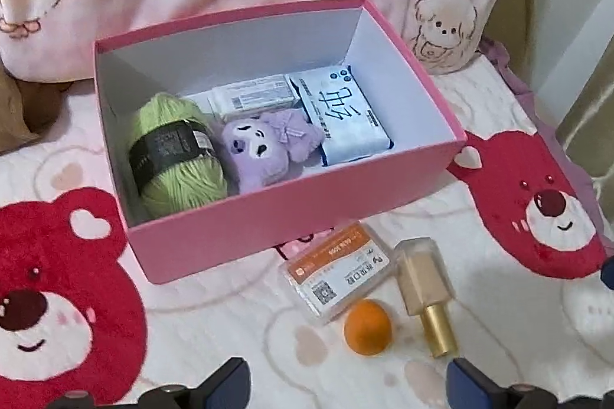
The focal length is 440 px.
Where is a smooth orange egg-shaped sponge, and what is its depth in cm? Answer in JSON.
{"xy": [368, 327], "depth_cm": 35.2}
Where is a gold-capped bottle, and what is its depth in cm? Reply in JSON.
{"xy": [425, 295], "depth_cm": 38.3}
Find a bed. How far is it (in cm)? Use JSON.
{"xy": [222, 324], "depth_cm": 35.3}
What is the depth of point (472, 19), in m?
0.47
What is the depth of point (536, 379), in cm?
39.6
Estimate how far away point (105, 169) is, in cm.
37.4
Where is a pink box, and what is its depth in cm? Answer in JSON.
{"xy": [281, 218], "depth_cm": 34.5}
